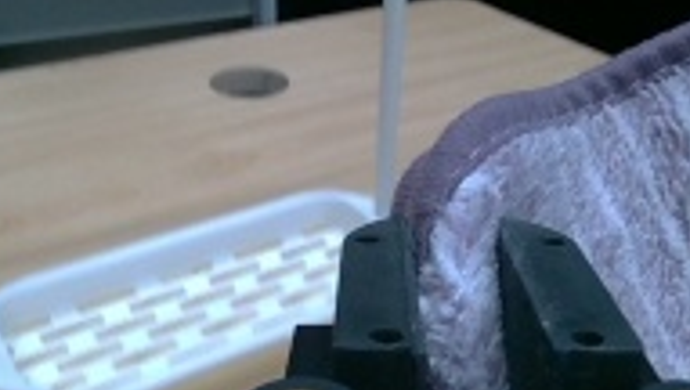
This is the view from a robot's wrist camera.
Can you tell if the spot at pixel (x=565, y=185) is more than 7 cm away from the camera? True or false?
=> true
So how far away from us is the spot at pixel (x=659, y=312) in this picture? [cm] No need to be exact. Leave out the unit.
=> 11
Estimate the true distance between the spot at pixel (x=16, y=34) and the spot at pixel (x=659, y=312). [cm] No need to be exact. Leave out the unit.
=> 176
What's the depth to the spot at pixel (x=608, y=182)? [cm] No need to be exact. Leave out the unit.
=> 12
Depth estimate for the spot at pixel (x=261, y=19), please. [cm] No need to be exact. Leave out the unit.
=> 187
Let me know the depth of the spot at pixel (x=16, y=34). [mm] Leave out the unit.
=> 1681
